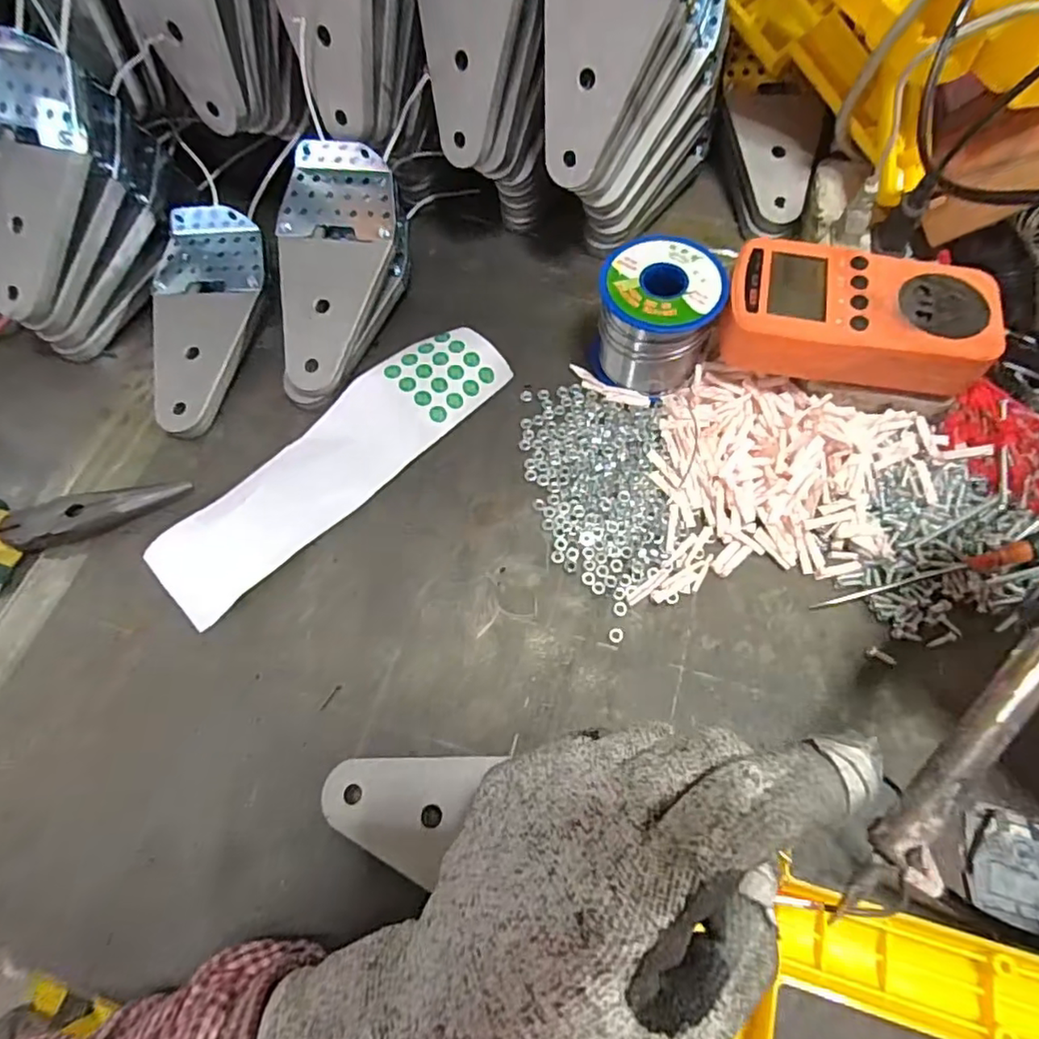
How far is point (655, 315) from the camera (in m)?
0.311
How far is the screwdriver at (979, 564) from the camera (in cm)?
30.2
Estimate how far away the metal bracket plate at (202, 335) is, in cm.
36.6
